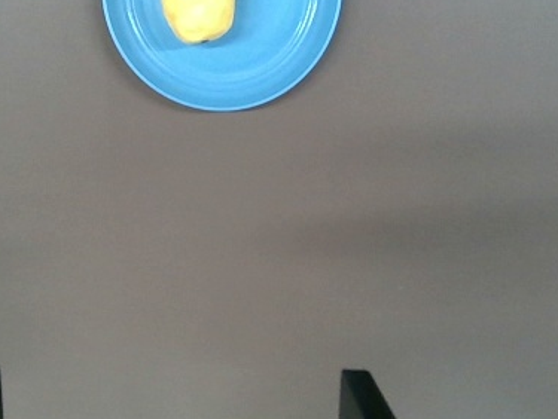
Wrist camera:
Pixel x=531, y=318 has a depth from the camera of 0.623 m.
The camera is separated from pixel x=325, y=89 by 0.524 m.
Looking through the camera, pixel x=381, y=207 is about 0.566 m away.
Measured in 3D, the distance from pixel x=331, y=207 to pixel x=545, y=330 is 0.264 m.
